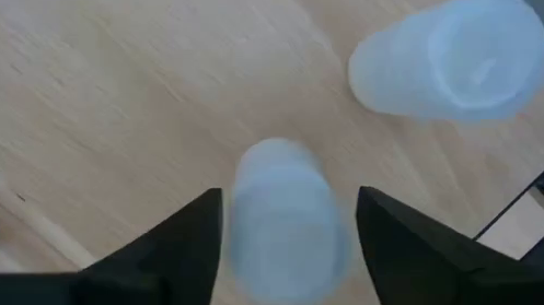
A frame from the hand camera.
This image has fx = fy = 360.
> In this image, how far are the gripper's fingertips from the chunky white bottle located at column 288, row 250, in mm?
23mm from the fingertips.
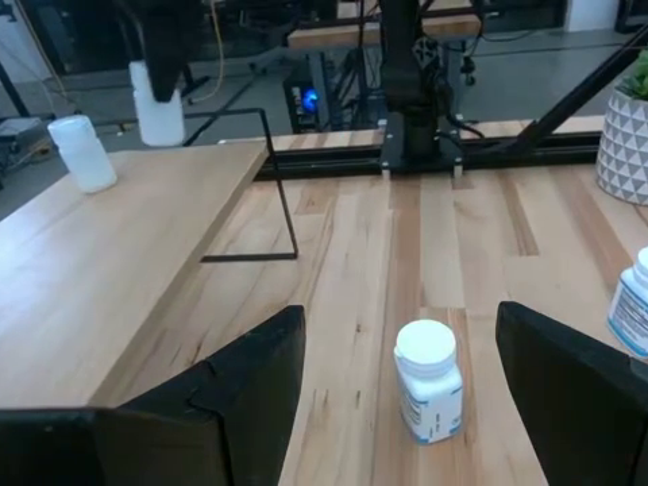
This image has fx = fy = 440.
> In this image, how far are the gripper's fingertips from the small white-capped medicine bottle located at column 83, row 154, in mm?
374mm from the fingertips.
